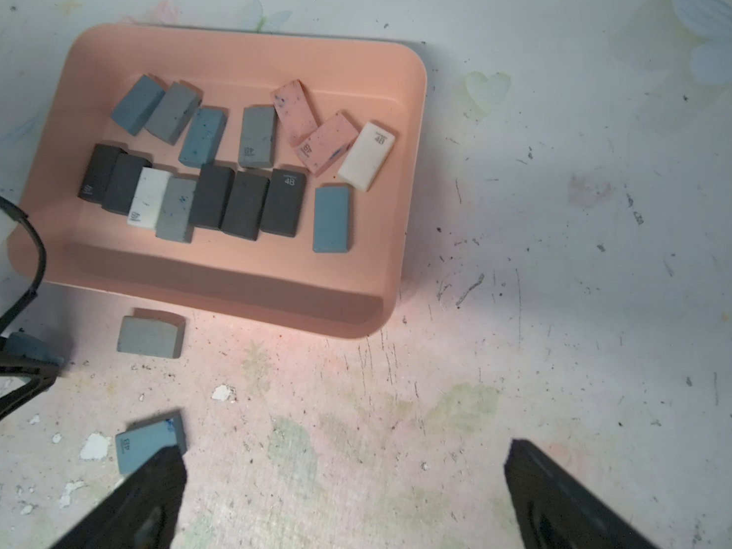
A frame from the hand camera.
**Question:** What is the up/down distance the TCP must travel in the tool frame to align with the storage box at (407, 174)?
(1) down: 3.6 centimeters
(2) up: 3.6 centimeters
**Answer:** (2) up: 3.6 centimeters

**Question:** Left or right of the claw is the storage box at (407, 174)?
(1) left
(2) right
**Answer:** (2) right

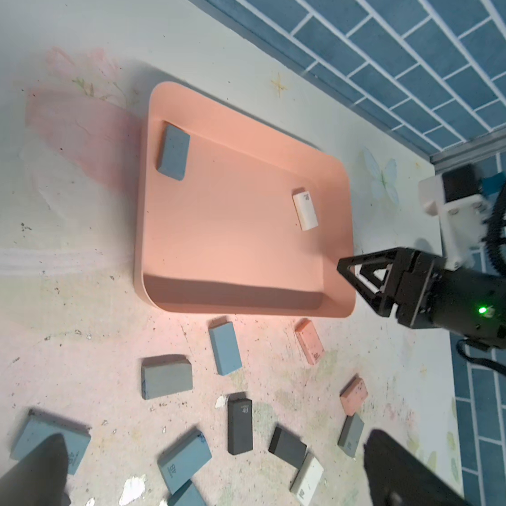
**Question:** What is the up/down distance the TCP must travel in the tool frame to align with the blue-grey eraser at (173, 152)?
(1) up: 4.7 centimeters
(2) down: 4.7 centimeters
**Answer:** (1) up: 4.7 centimeters

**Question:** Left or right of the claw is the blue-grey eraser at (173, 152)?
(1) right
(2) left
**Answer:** (2) left

